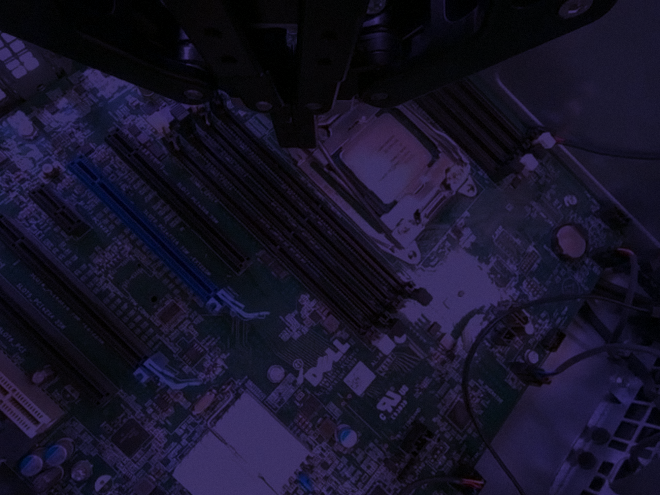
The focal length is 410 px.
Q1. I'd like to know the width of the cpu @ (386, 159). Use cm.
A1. 4.0 centimeters.

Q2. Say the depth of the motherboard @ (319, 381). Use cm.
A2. 19.8 centimeters.

